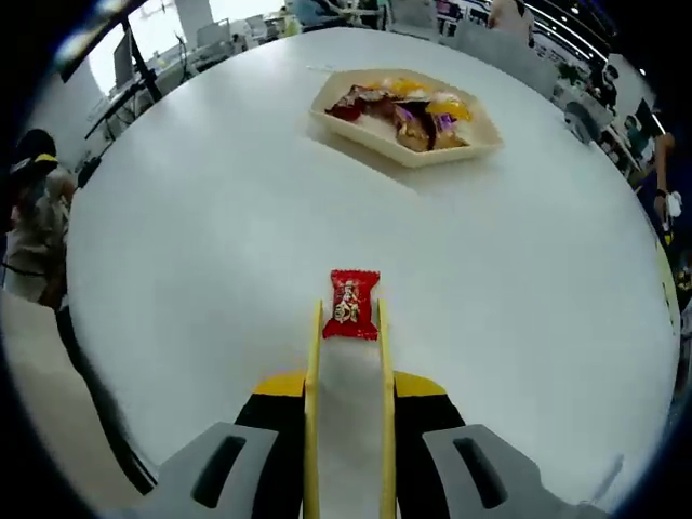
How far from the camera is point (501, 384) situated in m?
0.12

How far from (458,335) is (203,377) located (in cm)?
17.4

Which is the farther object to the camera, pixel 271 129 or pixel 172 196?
pixel 271 129

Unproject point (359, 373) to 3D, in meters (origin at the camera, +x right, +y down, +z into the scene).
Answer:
(0.006, 0.063, 0.125)

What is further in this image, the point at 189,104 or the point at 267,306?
the point at 189,104

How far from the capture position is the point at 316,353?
100 mm

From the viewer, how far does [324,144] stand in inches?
7.78

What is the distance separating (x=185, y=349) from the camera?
0.12 meters

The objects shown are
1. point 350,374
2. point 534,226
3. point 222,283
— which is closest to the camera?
point 350,374

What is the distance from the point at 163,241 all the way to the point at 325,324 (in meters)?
0.17

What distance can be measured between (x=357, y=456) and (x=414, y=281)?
0.394ft

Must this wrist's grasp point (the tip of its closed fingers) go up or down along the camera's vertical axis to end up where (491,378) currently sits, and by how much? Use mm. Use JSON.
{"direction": "down", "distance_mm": 21}

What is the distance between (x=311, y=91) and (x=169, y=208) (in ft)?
0.79

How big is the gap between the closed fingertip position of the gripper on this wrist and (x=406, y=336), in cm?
2.7

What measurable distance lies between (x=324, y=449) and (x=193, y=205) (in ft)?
0.73

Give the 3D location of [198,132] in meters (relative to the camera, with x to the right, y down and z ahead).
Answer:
(-0.210, -0.187, 0.224)

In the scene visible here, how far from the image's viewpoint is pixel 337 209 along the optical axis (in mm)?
167

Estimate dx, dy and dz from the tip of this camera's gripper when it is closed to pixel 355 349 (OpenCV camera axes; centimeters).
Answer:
(-0.8, -0.6, 0.2)

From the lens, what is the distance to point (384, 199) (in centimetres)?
17.1

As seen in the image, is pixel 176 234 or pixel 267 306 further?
pixel 176 234

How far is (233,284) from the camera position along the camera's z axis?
144 millimetres

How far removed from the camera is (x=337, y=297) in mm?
133

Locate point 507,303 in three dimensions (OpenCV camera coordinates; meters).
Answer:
(0.117, 0.027, 0.139)

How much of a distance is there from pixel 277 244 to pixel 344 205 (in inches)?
2.26

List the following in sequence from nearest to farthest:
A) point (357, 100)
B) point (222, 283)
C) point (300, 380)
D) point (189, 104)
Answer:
1. point (300, 380)
2. point (222, 283)
3. point (357, 100)
4. point (189, 104)

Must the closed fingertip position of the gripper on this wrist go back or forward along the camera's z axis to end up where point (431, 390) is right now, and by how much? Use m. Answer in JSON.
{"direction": "back", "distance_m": 0.046}

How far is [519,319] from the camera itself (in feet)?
0.44
